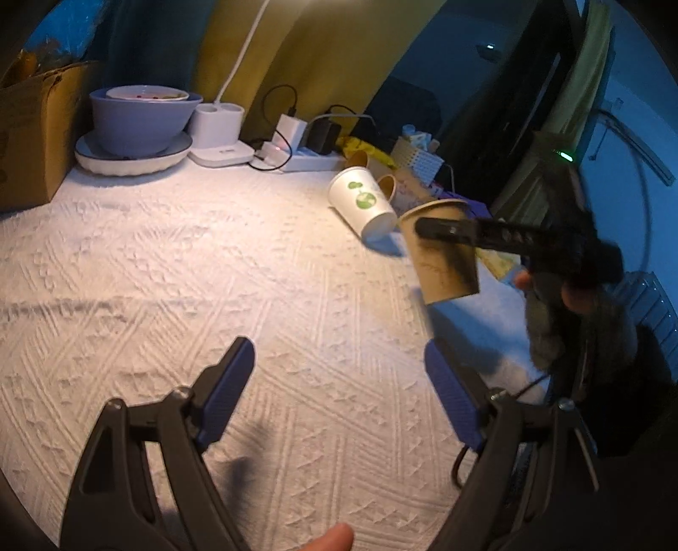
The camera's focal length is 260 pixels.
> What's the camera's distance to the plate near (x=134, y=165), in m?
0.197 metres or so.
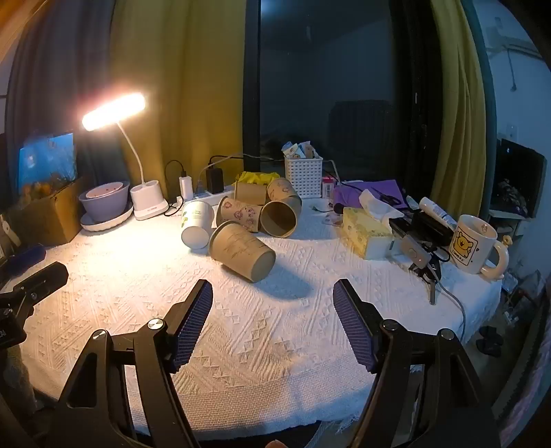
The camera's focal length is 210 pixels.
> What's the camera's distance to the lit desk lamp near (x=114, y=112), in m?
0.309 metres or so.
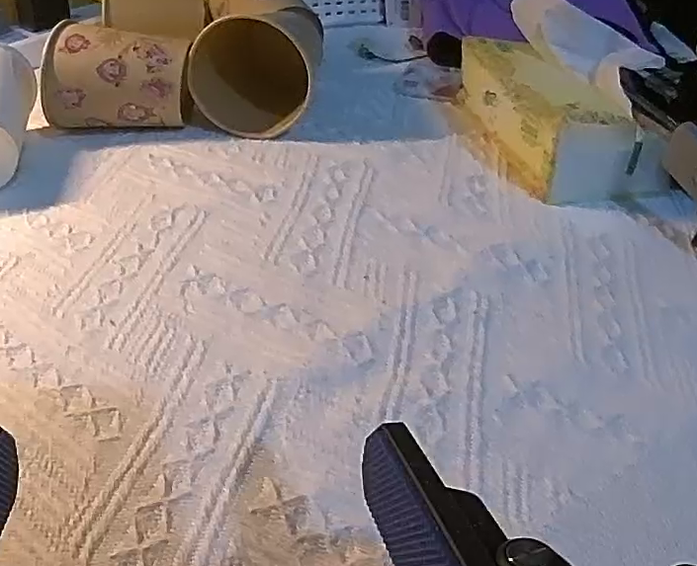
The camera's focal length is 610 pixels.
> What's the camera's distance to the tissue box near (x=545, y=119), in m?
0.282 metres or so.
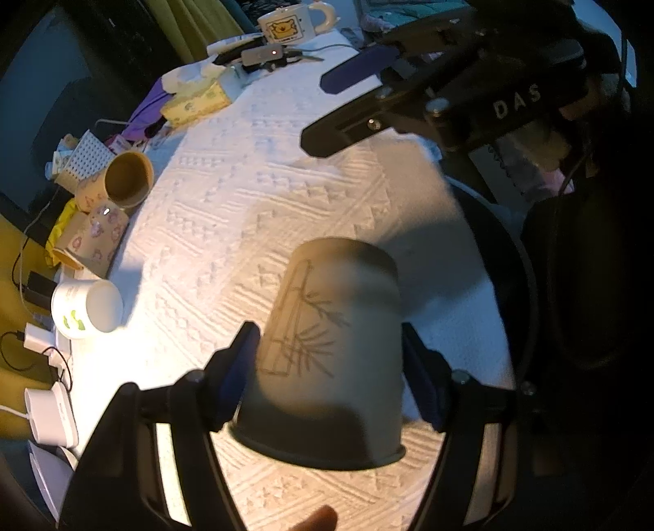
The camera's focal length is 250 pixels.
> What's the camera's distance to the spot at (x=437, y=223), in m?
0.146 metres or so.
